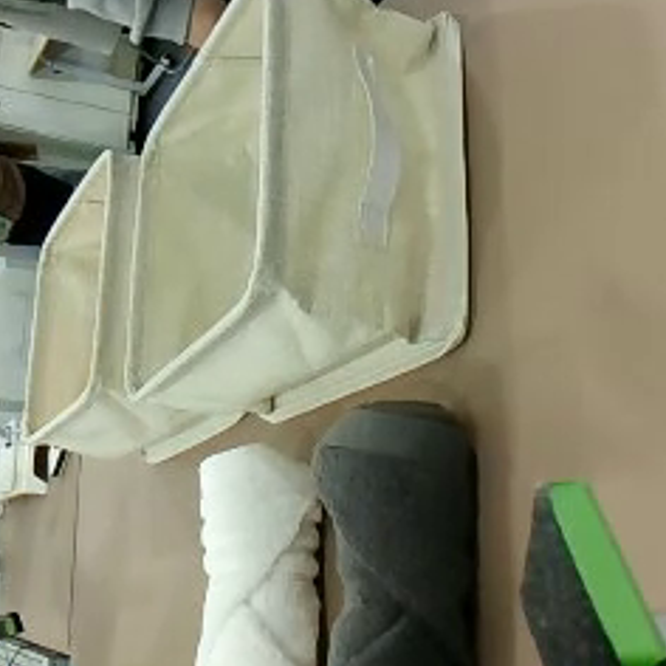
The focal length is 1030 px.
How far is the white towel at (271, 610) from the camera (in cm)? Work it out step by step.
True size ≈ 7.4 cm
Opposite edges: (204, 610), (320, 610)
Size in pixels = 320 − 204 = 116 px
Depth = focal length × true size / size in pixels = 1030 × 7.4 / 116 = 65.7 cm
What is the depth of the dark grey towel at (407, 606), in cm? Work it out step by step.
True size ≈ 6.5 cm
Opposite edges: (345, 606), (472, 606)
Size in pixels = 472 − 345 = 127 px
Depth = focal length × true size / size in pixels = 1030 × 6.5 / 127 = 52.7 cm
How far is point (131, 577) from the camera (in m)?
1.05
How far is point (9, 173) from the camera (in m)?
2.69
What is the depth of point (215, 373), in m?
0.64
